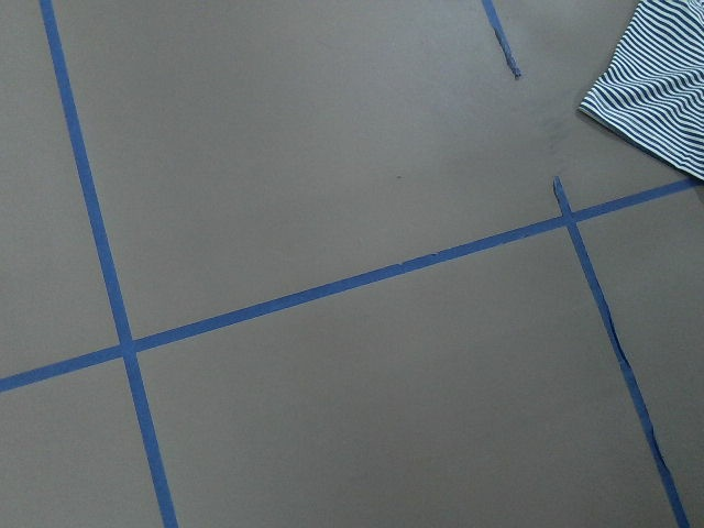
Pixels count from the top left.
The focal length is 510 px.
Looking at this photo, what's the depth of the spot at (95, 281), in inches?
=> 16.4
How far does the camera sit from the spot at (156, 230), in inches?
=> 16.9
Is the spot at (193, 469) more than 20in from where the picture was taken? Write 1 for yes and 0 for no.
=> 0
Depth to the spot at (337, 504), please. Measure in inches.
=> 16.1
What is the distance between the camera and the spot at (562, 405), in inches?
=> 17.6
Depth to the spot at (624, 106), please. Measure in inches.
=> 19.9
